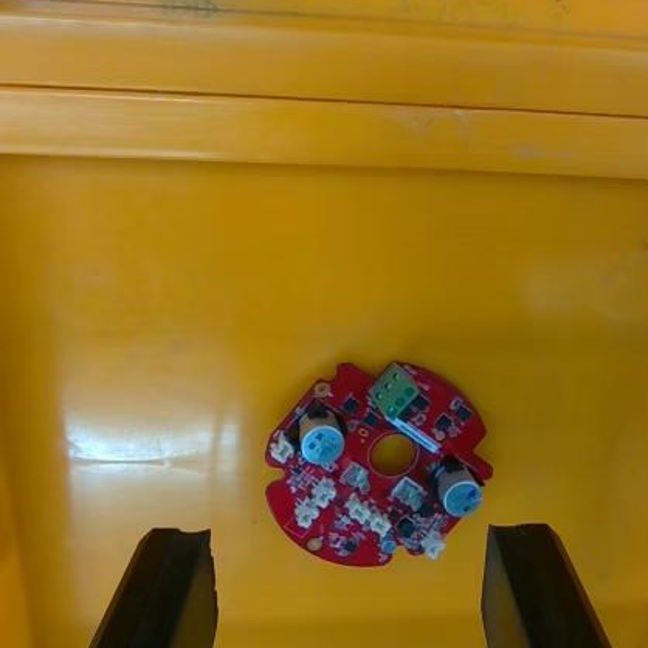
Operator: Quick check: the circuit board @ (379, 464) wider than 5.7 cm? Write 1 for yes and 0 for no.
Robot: 1
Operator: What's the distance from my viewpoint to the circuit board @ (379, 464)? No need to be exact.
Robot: 25 cm
